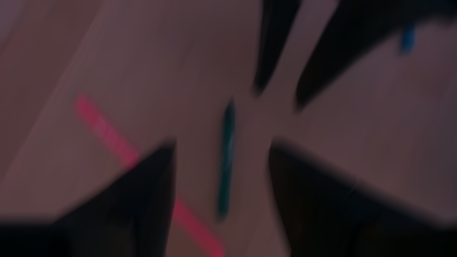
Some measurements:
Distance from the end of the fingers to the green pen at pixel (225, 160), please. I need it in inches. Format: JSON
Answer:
{"value_in": 5.5}
